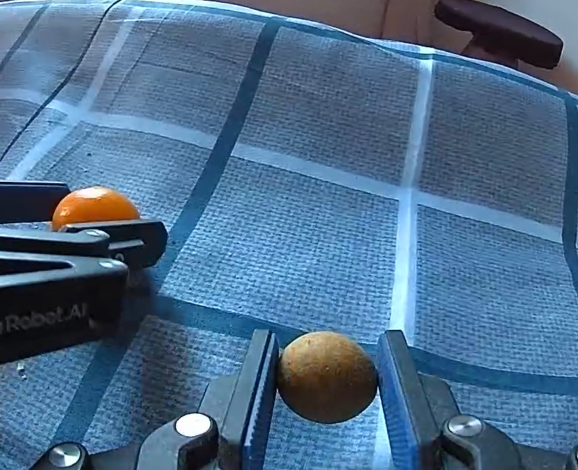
Question: Can you tell how far the point at (330,66) is from the camera?
a: 48.9 cm
b: 24.9 cm
c: 12.7 cm
Answer: b

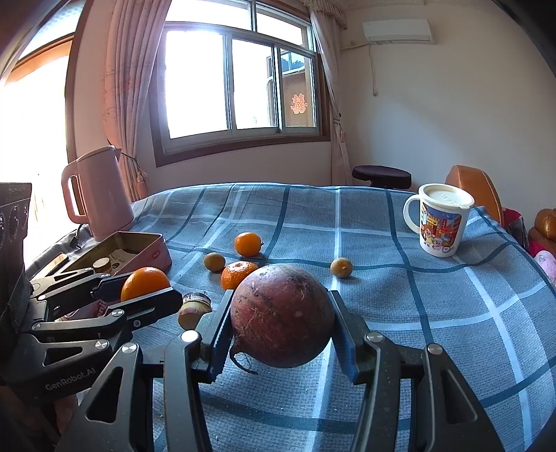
Question: Can you tell how far the point at (409,134) is from the camera?
a: 89.9 cm
b: 23.6 cm
c: 46.1 cm
d: 175.7 cm
Answer: d

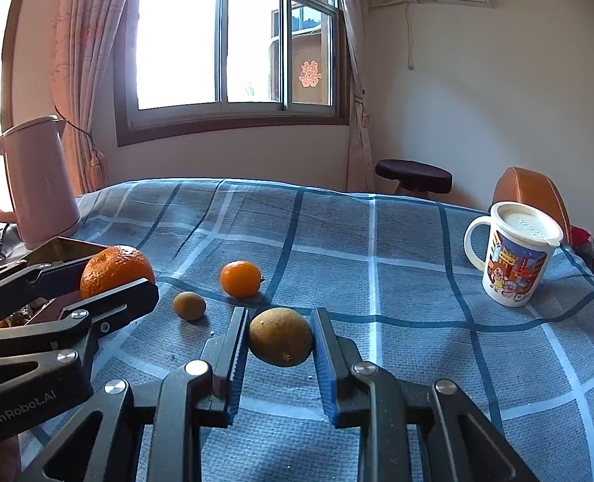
Question: Can you tell how far the point at (194,59) is from the camera?
a: 241.1 cm
b: 166.7 cm
c: 348.7 cm
d: 115.3 cm
Answer: d

